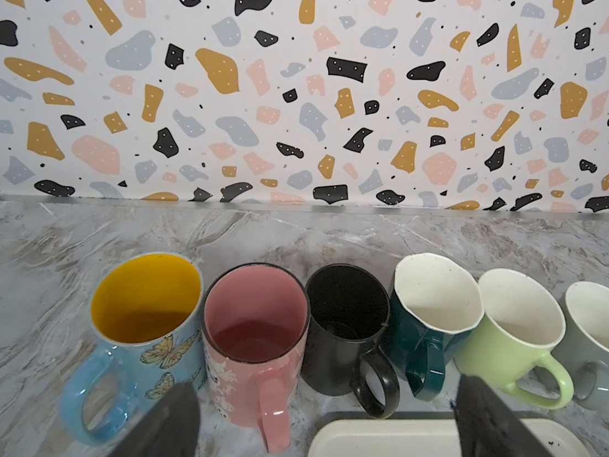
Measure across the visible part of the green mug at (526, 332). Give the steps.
Real size ≈ 10.8 cm
Edges: (509, 393), (541, 285)
Size in pixels = √((541 − 509)² + (393 − 285)²) = 113 px
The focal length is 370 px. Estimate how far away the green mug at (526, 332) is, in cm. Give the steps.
Distance = focal length × real size ÷ size in pixels = 370 × 10.8 ÷ 113 = 35.4 cm
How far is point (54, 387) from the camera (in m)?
0.347
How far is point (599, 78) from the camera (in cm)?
53.5
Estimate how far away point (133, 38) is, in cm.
42.9
